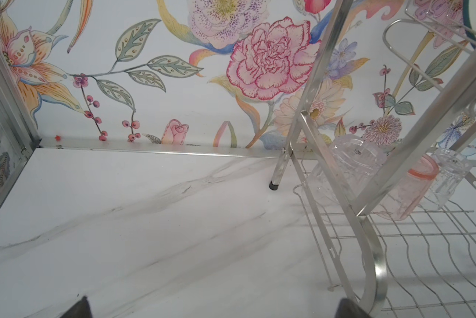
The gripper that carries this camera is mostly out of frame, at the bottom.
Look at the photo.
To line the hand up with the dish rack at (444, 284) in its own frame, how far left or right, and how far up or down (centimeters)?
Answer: right: 34.2 cm, down: 21.2 cm
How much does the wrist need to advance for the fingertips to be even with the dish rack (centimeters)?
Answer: 19.1 cm
